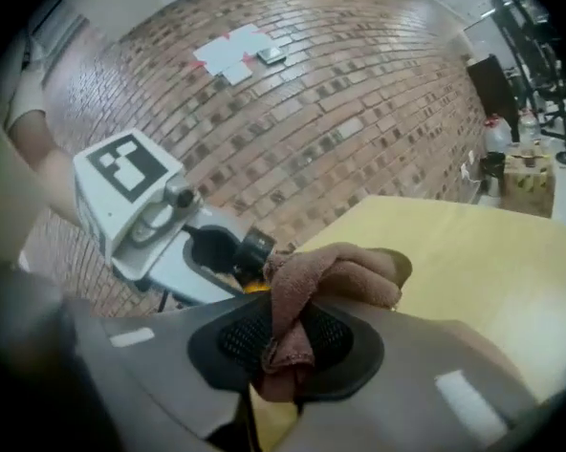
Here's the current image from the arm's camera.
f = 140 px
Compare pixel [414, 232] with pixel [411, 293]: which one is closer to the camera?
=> Pixel [411, 293].
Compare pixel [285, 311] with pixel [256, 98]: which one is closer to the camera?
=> Pixel [285, 311].
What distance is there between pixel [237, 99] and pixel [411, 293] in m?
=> 0.694 metres.
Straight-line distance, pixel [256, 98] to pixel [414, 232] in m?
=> 0.616 metres.
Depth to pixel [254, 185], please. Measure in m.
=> 0.484 metres.
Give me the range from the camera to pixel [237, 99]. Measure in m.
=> 0.402 metres.
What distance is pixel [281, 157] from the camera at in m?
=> 0.467 metres.
